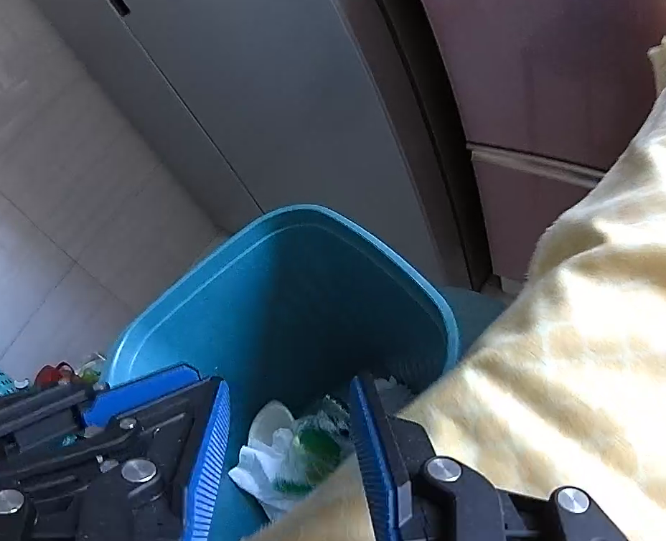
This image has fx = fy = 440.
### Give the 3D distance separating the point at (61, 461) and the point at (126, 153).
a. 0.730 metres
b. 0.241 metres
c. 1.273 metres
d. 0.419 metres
c.

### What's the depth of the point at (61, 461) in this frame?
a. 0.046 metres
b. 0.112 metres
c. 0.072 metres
b.

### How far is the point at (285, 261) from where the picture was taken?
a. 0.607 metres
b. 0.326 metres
b.

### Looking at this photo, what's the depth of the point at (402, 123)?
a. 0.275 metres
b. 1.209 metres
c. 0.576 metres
c.

